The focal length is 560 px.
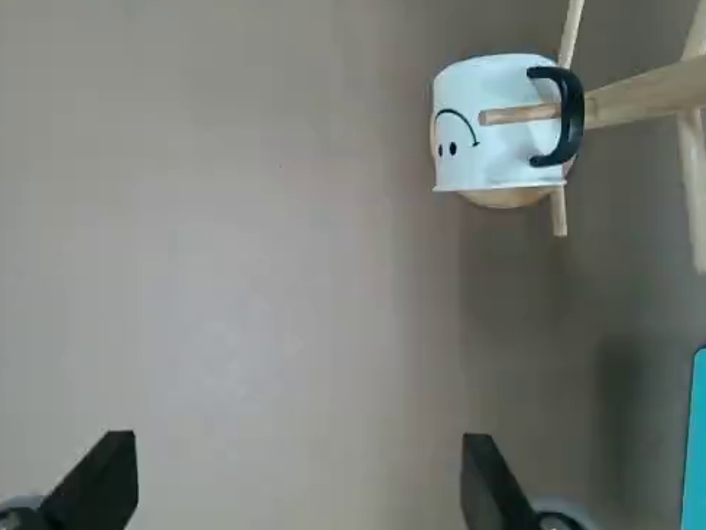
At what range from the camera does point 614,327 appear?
61.3 centimetres

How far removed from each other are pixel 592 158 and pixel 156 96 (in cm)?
44.8

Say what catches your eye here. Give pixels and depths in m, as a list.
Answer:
- mug (482, 144): 0.347 m

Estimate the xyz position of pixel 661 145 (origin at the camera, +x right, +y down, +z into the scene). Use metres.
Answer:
(0.317, -0.123, 0.584)

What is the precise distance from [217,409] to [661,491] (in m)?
0.509

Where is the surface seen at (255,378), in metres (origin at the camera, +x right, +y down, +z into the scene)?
(-0.106, 0.123, 0.605)

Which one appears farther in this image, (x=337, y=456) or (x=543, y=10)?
(x=337, y=456)

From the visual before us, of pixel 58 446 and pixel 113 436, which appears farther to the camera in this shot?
pixel 58 446

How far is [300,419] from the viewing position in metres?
0.615

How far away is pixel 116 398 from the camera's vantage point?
602 millimetres

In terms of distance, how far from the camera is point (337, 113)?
0.565 meters

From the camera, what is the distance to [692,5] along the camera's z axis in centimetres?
56.2

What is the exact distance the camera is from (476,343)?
2.000 feet

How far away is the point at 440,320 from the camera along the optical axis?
1.981 ft

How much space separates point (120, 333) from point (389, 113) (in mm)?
365

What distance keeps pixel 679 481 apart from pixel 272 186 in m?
0.561

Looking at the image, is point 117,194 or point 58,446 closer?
point 117,194

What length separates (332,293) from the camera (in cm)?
59.4
